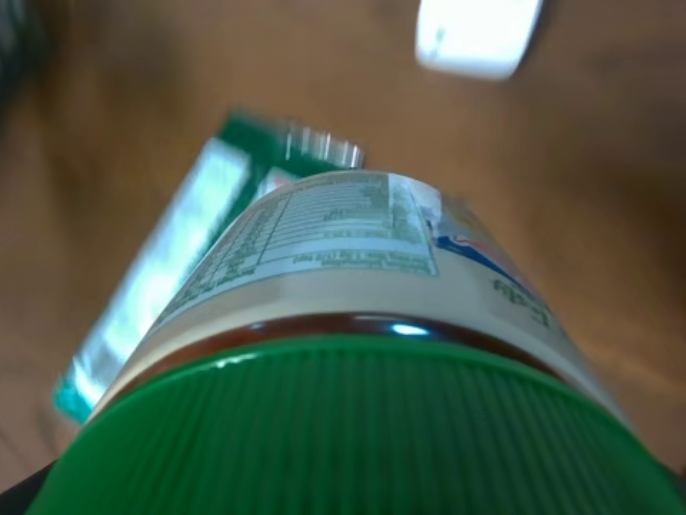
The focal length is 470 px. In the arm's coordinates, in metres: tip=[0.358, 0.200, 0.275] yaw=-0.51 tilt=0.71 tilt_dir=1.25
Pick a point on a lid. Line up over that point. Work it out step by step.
Lid: at (317, 424)
Spot straight below the gripper: (343, 425)
Offset right in the image ≈ 0.006 m, after correcting for the viewing angle (in raw pixels, the point is left of the landing spot)
Offset up in the image ≈ 0.004 m
Image right, in the arm's axes = (cos(yaw), sin(yaw)) = (cos(-0.51), sin(-0.51)) = (0.873, -0.488)
Image up, in the arm's axes = (-sin(yaw), cos(yaw)) = (0.488, 0.873)
Move = offset right × image right + offset up × image up = 0.006 × (0.873, -0.488) + 0.004 × (0.488, 0.873) = (0.007, 0.001) m
Goal = tip + move = (0.358, 0.200) + (0.007, 0.001) = (0.365, 0.201) m
Length of the move = √(0.007² + 0.001²) = 0.007 m
Lined up to begin with (within 0.02 m)? 0.007 < 0.02, so yes
